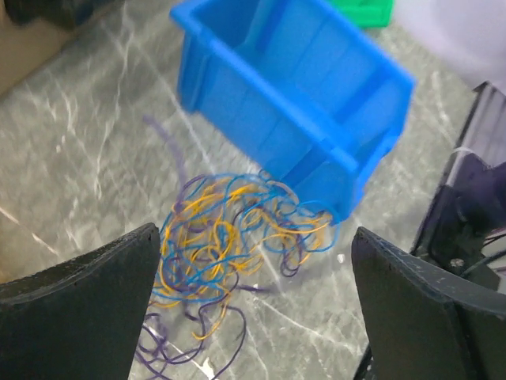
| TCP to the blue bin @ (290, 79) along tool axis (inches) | 12.3 |
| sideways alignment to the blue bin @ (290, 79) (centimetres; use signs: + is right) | 3.0 |
